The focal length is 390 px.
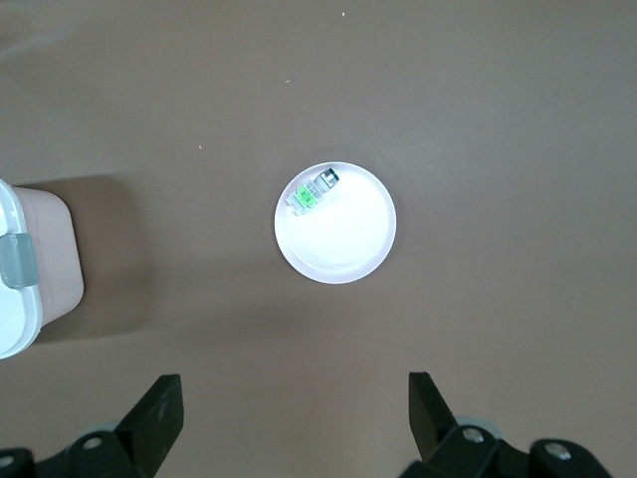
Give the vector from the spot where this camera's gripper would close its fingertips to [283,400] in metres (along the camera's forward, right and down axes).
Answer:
(0.470, -0.051, 0.205)

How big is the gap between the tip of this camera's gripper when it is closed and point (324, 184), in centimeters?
43.3

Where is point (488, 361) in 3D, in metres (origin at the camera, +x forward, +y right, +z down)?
(0.618, 0.270, 0.196)

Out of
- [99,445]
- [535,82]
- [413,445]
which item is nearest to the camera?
[99,445]

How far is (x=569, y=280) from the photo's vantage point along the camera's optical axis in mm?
602

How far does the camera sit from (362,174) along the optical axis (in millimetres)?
584

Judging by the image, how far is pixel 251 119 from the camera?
59.1 centimetres

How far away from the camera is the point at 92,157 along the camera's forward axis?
603mm

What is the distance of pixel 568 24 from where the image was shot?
0.566 m

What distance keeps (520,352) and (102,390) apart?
0.691 metres

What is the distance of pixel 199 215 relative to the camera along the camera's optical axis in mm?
608

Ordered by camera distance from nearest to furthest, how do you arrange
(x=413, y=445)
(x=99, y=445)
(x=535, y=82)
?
(x=99, y=445)
(x=535, y=82)
(x=413, y=445)

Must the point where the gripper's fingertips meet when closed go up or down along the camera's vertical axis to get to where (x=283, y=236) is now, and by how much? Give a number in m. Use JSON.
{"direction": "up", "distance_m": 0.066}

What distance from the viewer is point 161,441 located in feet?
0.427

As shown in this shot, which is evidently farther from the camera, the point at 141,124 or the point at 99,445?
the point at 141,124

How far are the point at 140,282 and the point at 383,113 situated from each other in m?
0.468

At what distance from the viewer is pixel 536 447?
0.098 metres

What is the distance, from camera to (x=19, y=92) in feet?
1.957

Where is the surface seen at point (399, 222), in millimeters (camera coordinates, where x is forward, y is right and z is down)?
(600, 123, -28)

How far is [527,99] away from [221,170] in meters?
0.479

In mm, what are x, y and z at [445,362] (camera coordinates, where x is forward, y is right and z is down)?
(620, 201, 198)

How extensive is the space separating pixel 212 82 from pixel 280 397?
1.686 ft

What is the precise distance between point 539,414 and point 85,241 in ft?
2.595

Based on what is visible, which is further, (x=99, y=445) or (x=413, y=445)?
(x=413, y=445)

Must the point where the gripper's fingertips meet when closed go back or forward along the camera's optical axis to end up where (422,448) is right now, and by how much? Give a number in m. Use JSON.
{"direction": "back", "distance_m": 0.037}

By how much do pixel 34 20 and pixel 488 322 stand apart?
84.6cm

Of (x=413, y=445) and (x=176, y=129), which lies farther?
(x=413, y=445)
